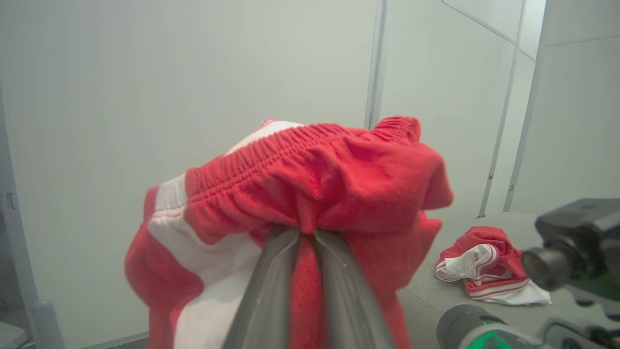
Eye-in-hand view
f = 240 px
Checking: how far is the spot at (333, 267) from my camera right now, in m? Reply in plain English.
The estimated depth of the spot at (333, 267) from the camera is 0.067 metres.

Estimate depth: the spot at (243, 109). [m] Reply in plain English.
From the viewpoint of this photo, the spot at (243, 109) is 0.659 metres away.

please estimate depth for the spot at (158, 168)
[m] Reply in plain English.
The depth of the spot at (158, 168) is 0.582 metres.

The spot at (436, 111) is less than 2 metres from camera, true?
yes

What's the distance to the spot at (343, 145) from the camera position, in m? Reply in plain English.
Looking through the camera, the spot at (343, 145) is about 0.083 metres away.

